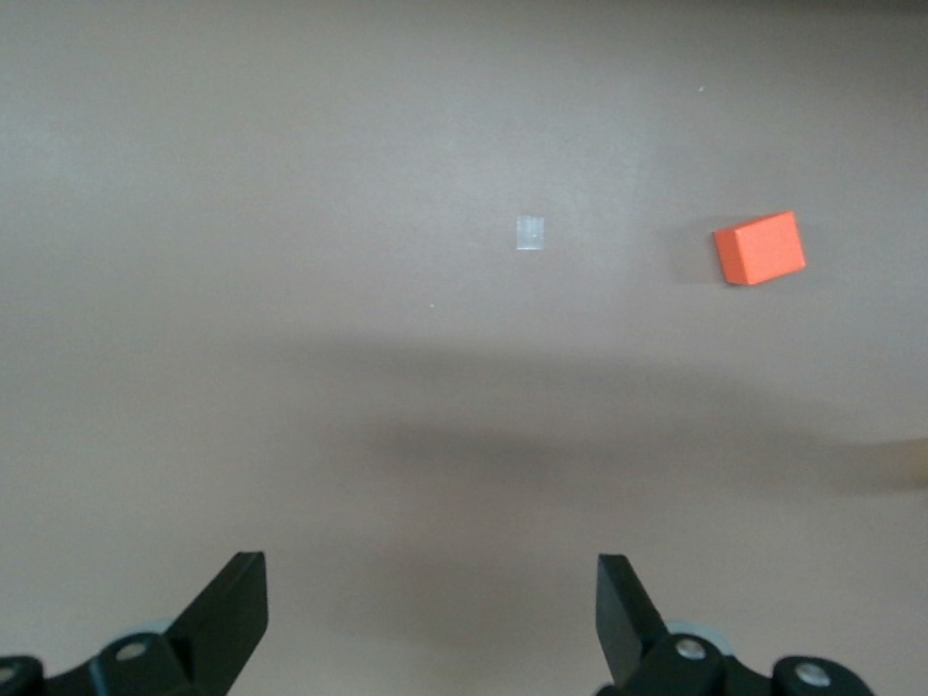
### What forward advance puts the fingertips level with the orange cube?
31.4 centimetres

### What left-right shift would put the TCP in line with the orange cube?
25.4 centimetres to the right

### Identify whether the end effector should move up or down in the wrist image to point at the orange cube.
up

